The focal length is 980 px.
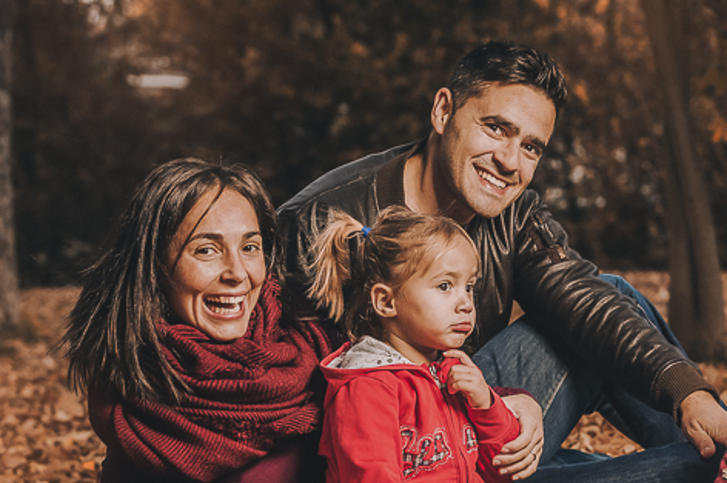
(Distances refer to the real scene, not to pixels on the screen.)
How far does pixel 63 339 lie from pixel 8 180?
19.8 ft

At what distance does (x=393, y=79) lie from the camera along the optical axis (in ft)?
38.3

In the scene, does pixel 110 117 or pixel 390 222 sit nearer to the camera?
pixel 390 222

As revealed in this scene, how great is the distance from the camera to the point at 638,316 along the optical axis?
2889mm

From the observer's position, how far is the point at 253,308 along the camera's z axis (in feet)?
8.38

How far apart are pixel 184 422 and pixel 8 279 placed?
6.19 m

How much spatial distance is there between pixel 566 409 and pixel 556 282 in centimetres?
40

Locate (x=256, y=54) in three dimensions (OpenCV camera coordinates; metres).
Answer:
(-1.34, -2.36, 12.59)

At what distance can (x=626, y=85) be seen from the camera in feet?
37.2

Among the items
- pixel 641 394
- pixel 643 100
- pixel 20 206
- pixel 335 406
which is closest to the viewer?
pixel 335 406

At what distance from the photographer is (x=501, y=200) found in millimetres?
3036

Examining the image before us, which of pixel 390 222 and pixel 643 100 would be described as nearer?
pixel 390 222

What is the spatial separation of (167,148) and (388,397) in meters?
12.1

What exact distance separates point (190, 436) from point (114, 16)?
13.9 m

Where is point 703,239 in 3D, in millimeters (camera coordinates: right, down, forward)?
(1934, -15, 5428)

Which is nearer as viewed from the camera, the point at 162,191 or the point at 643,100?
the point at 162,191

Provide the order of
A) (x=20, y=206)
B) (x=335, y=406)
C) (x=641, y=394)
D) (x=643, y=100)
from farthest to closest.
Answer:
(x=20, y=206), (x=643, y=100), (x=641, y=394), (x=335, y=406)

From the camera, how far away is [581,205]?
11838 mm

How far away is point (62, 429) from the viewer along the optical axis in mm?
5391

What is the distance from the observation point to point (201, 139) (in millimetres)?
13651

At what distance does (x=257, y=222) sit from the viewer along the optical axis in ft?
8.39

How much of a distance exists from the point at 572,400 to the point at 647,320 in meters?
0.34

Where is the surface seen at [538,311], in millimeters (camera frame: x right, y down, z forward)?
(559, 224, 3086)
